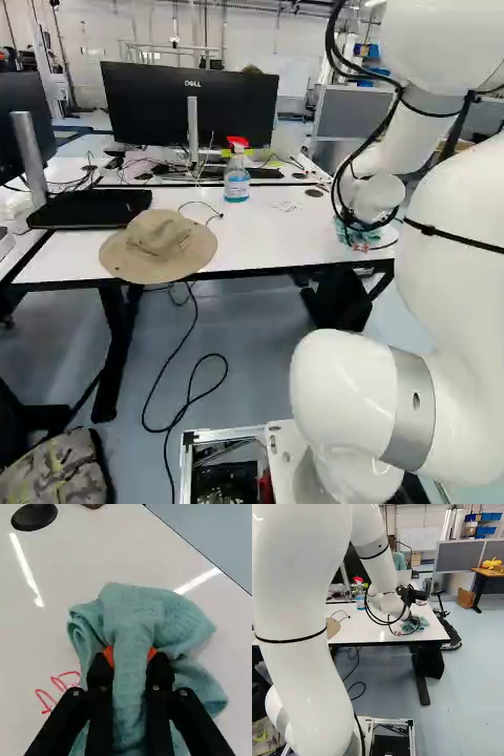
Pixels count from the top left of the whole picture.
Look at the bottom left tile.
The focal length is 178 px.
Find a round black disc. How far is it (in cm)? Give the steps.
Location: (34, 516)
Edges: (11, 524), (57, 508)
Size in the image = sqrt((57 - 11)^2 + (524 - 508)^2) = 49 px
True size ≈ 9.0 cm
Depth = focal length * true size / size in the image = 178 * 9.0 / 49 = 32.7 cm
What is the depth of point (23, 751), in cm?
16.9
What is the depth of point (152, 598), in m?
0.167
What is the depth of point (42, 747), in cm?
9.1
